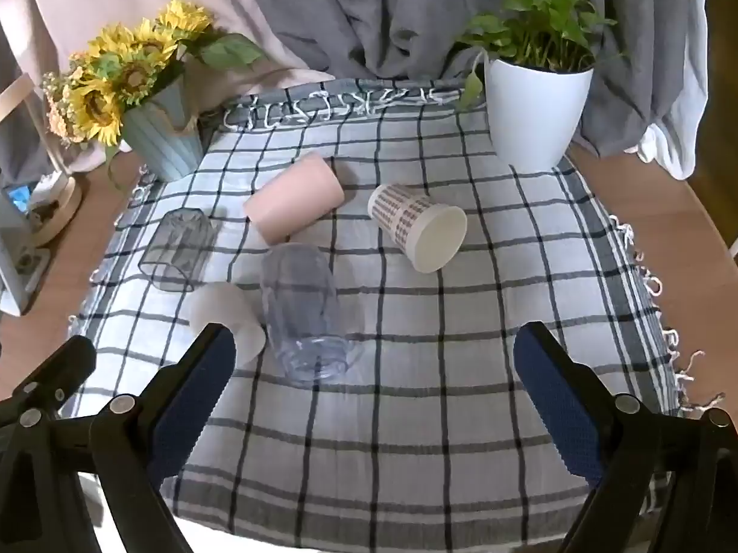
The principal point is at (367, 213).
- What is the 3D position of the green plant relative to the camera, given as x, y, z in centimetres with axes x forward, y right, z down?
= (34.9, 17.8, -23.1)
